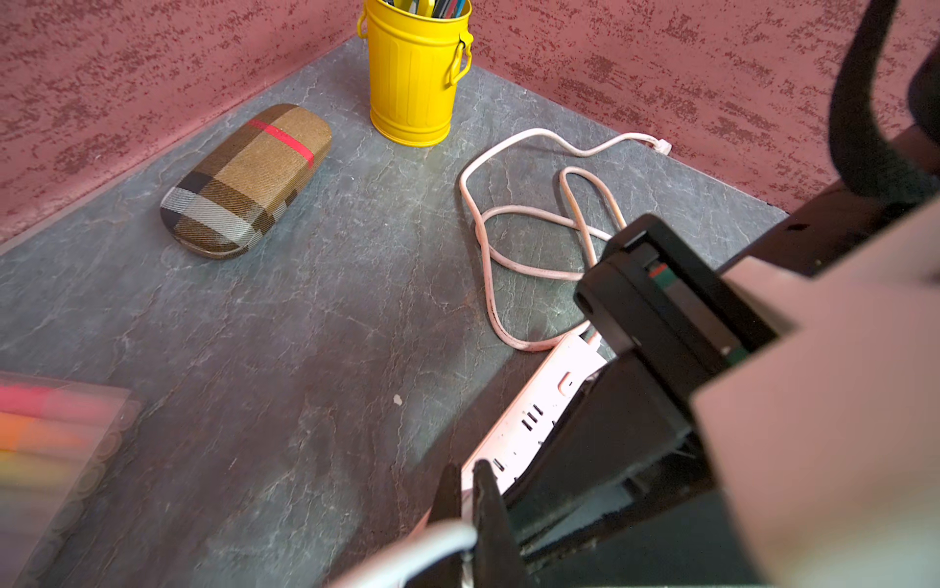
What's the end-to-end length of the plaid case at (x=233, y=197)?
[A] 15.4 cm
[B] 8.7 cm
A
